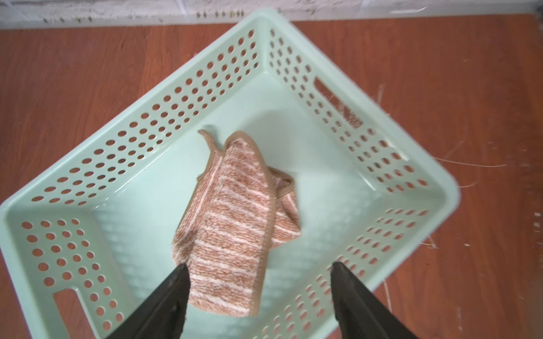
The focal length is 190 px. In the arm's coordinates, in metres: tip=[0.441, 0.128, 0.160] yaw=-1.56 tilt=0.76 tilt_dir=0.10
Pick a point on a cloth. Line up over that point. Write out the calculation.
Cloth: pixel (240, 217)
Where the gripper would land: (275, 249)
Offset right in the image ≈ -0.035 m
Offset up in the image ≈ 0.032 m
Image right, in the arm's axes = (cos(yaw), sin(yaw)) = (cos(-1.56), sin(-1.56)) = (0.011, -1.000)
Image up, in the arm's axes = (-sin(yaw), cos(yaw)) = (1.000, 0.011)
Move = offset right × image right + offset up × image up = -0.035 × (0.011, -1.000) + 0.032 × (1.000, 0.011) = (0.032, 0.035) m
Target = tip + move = (0.441, 0.128) + (0.032, 0.035) = (0.473, 0.163) m
Length of the move = √(0.032² + 0.035²) = 0.047 m
Lined up before moving (within 0.02 m)? 0.047 ≥ 0.02, so no
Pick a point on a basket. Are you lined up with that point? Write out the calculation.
Basket: pixel (89, 223)
Where the gripper would land: (275, 249)
Offset right in the image ≈ -0.243 m
Offset up in the image ≈ 0.026 m
Image right, in the arm's axes = (cos(yaw), sin(yaw)) = (cos(-1.56), sin(-1.56)) = (0.011, -1.000)
Image up, in the arm's axes = (-sin(yaw), cos(yaw)) = (1.000, 0.011)
Move = offset right × image right + offset up × image up = -0.243 × (0.011, -1.000) + 0.026 × (1.000, 0.011) = (0.023, 0.243) m
Target = tip + move = (0.441, 0.128) + (0.023, 0.243) = (0.464, 0.371) m
Length of the move = √(0.023² + 0.243²) = 0.244 m
Lined up (within 0.02 m)? 0.244 ≥ 0.02, so no
